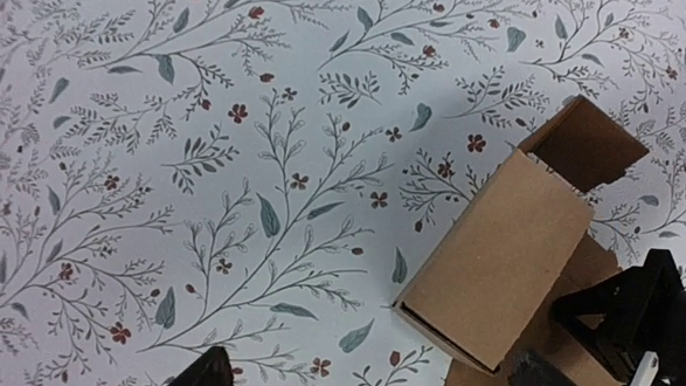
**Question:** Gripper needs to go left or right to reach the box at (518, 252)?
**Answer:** Right, that's it.

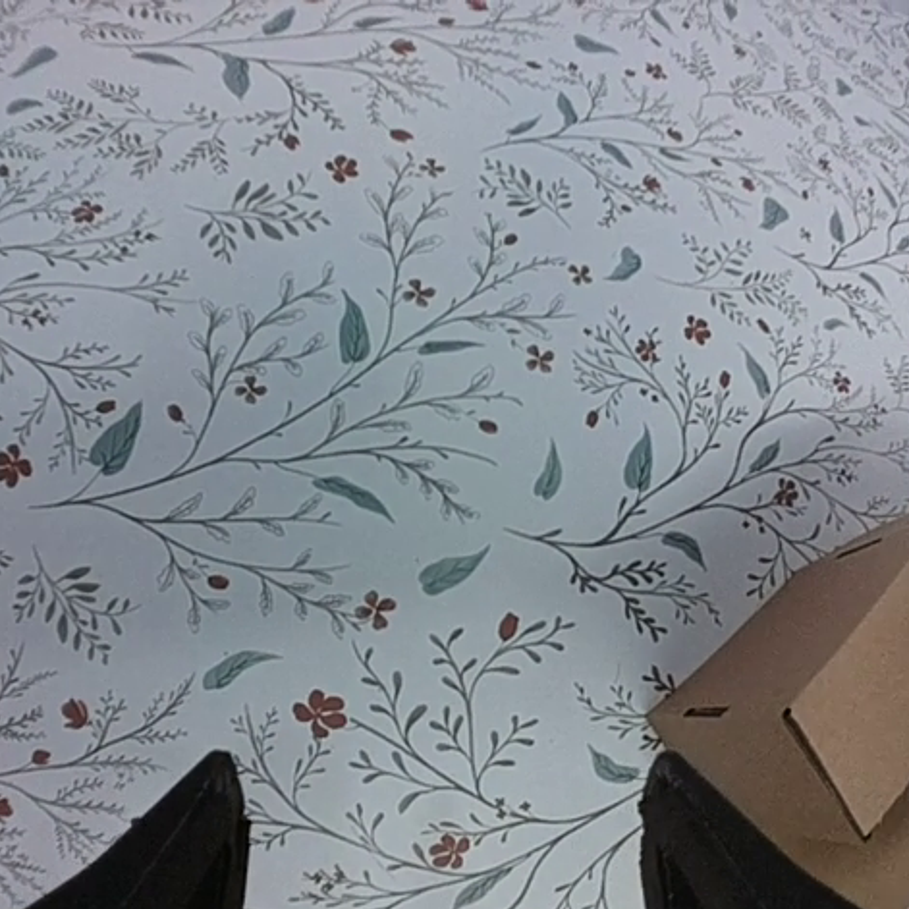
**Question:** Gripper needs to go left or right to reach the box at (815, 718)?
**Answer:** Right, that's it.

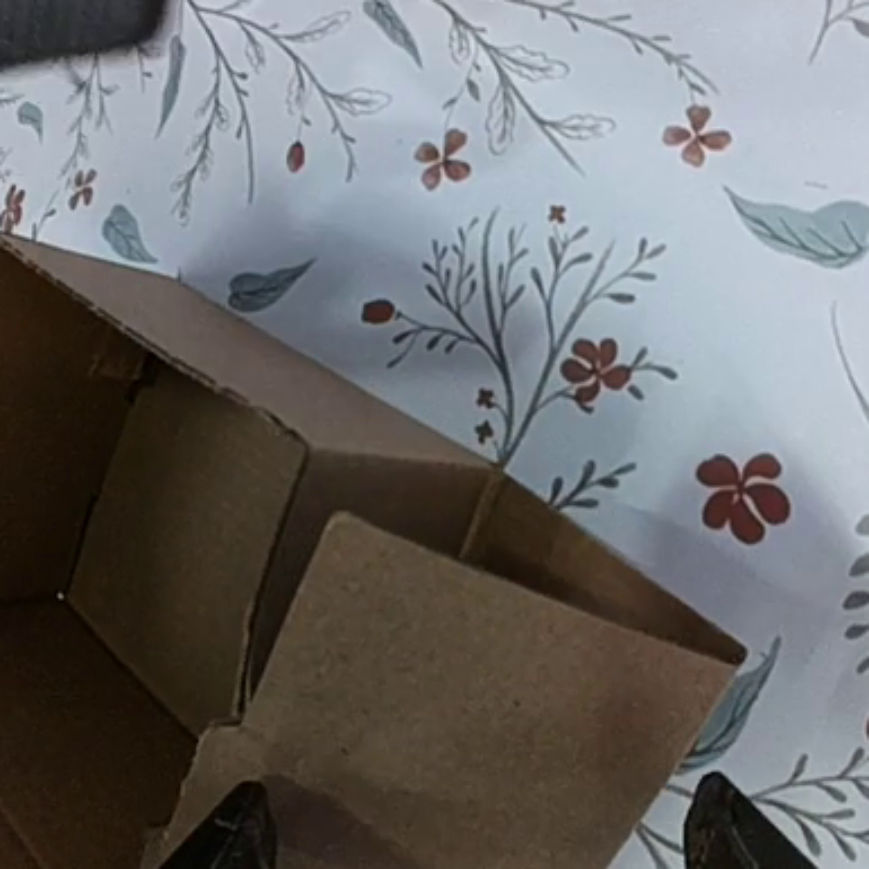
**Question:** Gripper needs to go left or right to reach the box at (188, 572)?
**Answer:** Left, that's it.

